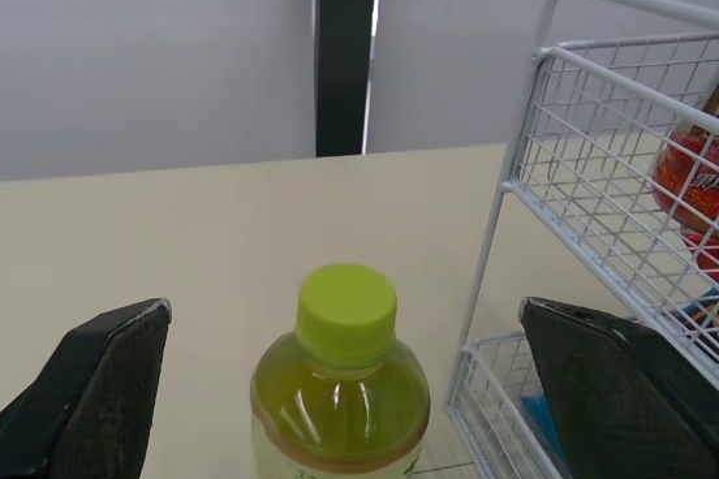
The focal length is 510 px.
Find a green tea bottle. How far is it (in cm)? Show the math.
Pixel: (340, 437)
Edge pixels: (253, 420), (429, 420)
Size in the image = 429 - 253 = 176 px
Physical size ≈ 6.0 cm
Distance from the camera = focal length · physical size / size in the image = 510 · 6.0 / 176 = 17.4 cm
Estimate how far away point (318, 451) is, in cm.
16.1
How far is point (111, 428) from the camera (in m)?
0.070
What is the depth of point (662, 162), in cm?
19.7
